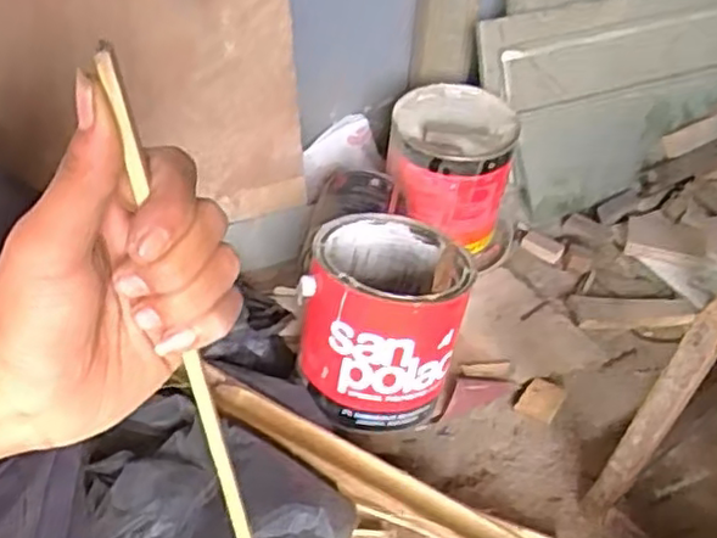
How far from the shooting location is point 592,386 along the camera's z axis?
2.760ft

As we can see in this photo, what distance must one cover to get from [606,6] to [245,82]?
1.722ft

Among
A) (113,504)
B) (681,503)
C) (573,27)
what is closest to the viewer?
(113,504)

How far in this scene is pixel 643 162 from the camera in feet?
3.597

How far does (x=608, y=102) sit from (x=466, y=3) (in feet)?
0.774

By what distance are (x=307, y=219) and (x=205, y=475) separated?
0.460 m

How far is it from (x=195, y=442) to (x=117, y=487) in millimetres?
69

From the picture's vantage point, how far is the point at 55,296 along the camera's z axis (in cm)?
25.8

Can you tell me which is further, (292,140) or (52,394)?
(292,140)

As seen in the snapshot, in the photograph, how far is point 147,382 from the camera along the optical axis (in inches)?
12.17

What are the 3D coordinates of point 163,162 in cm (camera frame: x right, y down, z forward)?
(-6.8, -3.6, 27.2)

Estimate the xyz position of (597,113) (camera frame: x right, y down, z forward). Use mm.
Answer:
(321, -207, 1085)

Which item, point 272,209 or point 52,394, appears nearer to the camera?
point 52,394

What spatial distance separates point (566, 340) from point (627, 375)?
0.076 metres

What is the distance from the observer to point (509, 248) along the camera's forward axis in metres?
1.016

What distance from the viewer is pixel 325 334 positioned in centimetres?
70.5

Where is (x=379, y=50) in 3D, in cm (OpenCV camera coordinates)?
(3.6, -39.7, 147.1)

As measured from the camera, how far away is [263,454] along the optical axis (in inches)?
24.91

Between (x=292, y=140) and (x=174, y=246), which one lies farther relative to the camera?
(x=292, y=140)

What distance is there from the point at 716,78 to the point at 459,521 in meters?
0.835

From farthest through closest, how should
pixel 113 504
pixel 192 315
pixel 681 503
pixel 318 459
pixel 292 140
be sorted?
pixel 292 140, pixel 681 503, pixel 318 459, pixel 113 504, pixel 192 315

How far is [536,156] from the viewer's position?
1056mm

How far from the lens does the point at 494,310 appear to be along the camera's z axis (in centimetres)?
92.2
